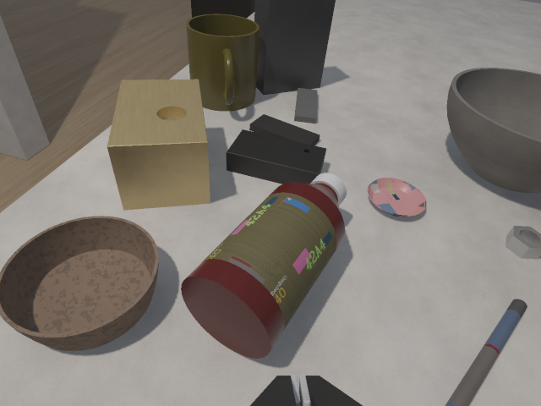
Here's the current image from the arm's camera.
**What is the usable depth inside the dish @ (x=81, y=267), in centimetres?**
Roughly 3 cm.

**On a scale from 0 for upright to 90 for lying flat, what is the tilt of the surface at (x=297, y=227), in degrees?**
Roughly 71°.

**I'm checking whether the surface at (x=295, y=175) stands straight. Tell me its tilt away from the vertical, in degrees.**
Roughly 0°.

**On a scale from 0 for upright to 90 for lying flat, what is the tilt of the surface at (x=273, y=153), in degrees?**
Roughly 90°.

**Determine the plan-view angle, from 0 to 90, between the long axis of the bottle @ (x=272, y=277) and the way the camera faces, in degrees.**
Roughly 28°.

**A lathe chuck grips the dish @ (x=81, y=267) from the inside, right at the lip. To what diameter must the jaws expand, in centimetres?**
Roughly 9 cm.

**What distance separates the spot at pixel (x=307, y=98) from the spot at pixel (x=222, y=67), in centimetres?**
Roughly 12 cm.

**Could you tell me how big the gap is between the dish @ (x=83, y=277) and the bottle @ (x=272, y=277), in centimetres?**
Roughly 2 cm.

